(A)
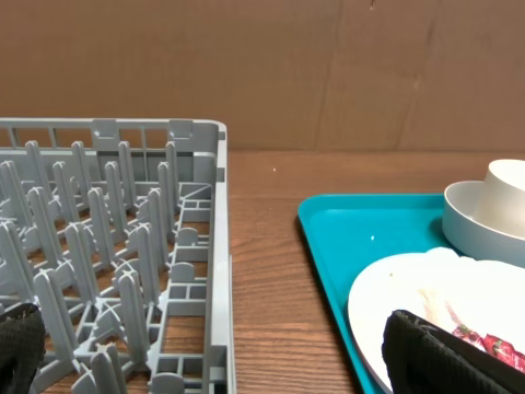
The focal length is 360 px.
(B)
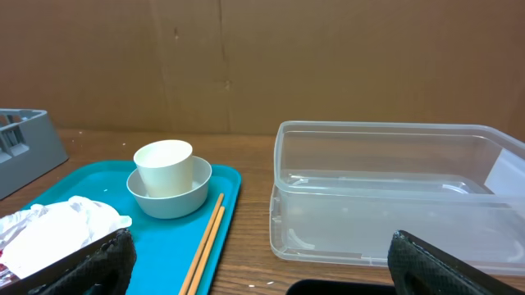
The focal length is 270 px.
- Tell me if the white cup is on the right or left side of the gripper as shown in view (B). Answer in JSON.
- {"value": "left"}
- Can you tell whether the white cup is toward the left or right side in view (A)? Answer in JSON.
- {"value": "right"}
